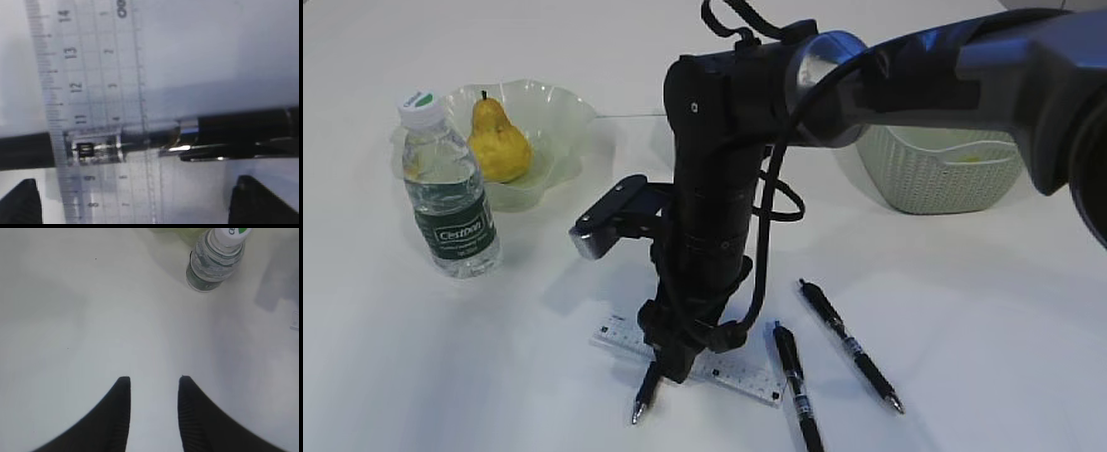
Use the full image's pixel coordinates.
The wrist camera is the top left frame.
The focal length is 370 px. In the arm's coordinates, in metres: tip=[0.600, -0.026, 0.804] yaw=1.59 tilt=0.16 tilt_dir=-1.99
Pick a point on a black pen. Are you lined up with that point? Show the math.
Black pen: at (143, 140)
Where the gripper would land: (133, 188)
Error right in the picture ≈ 0.002 m
Error up in the picture ≈ 0.018 m
Picture right, in the arm's axes = (cos(yaw), sin(yaw)) = (cos(1.59), sin(1.59)) = (-0.019, 1.000)
Picture up, in the arm's axes = (-sin(yaw), cos(yaw)) = (-1.000, -0.019)
Move = error right × picture right + error up × picture up = 0.002 × (-0.019, 1.000) + 0.018 × (-1.000, -0.019) = (-0.018, 0.002) m
New position = tip + move = (0.600, -0.026) + (-0.018, 0.002) = (0.582, -0.024) m
Length of the move = √((-0.018)² + 0.002²) = 0.018 m
Lined up (within 0.02 m)? 0.018 < 0.02, so yes
